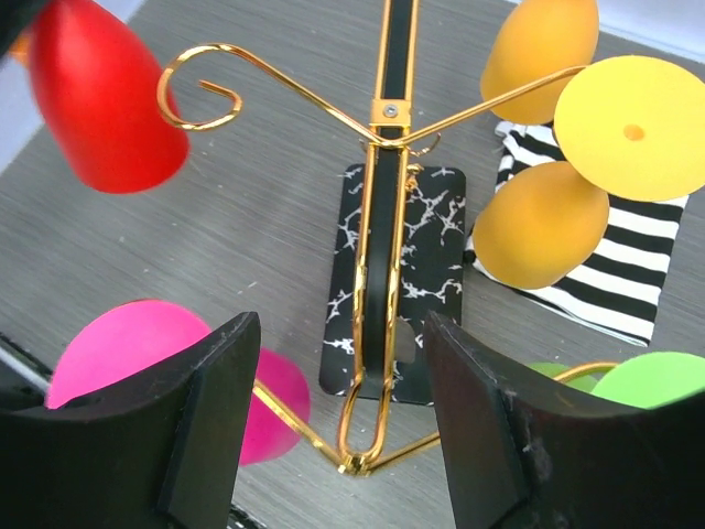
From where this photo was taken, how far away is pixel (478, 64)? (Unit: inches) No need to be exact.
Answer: Looks like 22 inches.
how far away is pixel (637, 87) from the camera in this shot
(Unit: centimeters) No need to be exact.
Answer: I'd say 20 centimeters.
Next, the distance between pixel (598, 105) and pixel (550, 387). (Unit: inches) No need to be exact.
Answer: Looks like 7 inches.
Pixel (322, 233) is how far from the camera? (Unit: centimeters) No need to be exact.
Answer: The camera is 51 centimeters from pixel (322, 233).
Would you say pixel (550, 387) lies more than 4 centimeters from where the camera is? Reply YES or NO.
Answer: YES.
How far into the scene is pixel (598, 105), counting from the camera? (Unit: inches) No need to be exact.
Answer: Somewhere near 8 inches.
